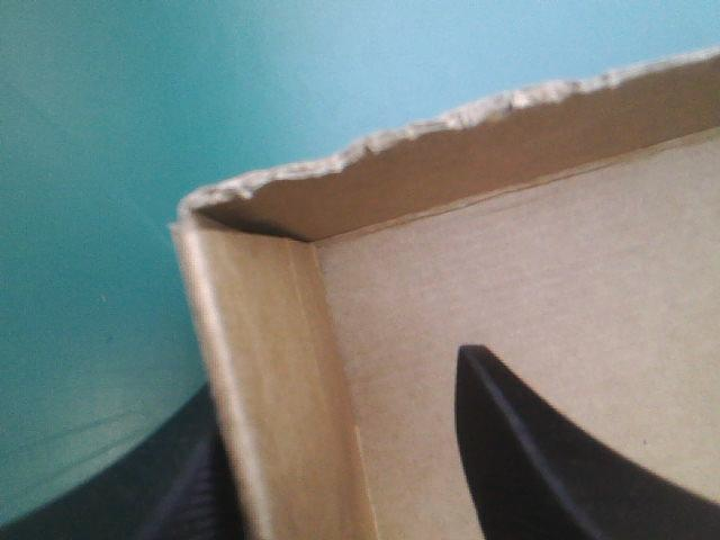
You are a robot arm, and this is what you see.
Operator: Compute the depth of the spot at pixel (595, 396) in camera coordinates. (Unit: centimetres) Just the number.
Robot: 17.3
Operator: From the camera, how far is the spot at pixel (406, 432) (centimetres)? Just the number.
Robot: 17.4
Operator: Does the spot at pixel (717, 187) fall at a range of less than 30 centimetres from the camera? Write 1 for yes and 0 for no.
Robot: 1
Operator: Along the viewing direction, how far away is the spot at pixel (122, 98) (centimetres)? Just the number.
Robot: 18.5
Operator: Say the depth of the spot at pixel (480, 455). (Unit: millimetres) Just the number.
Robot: 100
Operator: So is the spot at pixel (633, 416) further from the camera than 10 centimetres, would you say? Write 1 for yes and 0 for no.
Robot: 1
